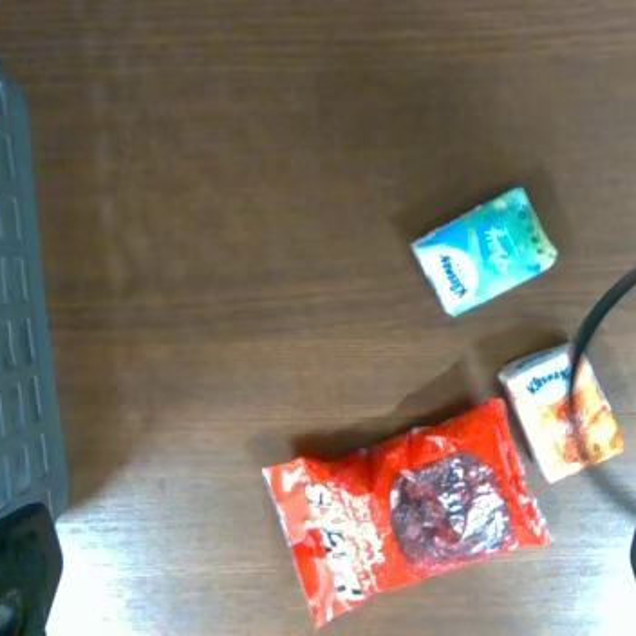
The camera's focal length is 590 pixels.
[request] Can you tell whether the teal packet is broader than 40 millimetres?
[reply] yes
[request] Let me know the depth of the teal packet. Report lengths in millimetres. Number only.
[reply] 358
